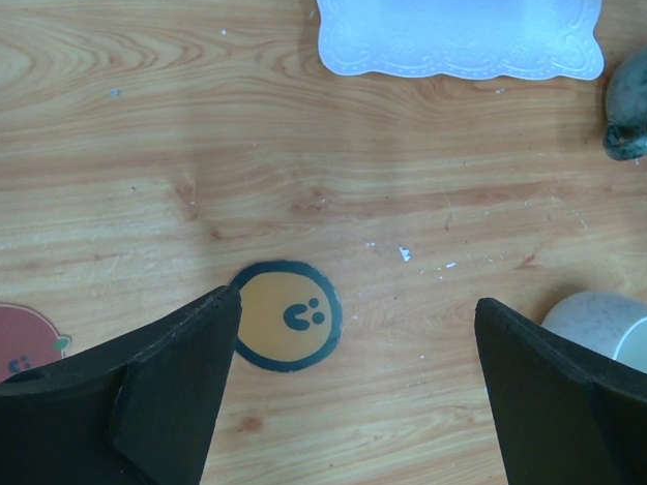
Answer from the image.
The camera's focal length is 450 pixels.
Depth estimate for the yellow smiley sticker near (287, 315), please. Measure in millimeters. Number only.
333

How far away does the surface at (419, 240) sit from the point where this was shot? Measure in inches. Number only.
14.0

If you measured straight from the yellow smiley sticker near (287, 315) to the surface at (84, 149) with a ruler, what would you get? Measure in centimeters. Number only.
17.5

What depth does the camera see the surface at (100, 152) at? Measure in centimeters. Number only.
30.2

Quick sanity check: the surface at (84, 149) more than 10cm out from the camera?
yep

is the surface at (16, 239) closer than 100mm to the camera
nope

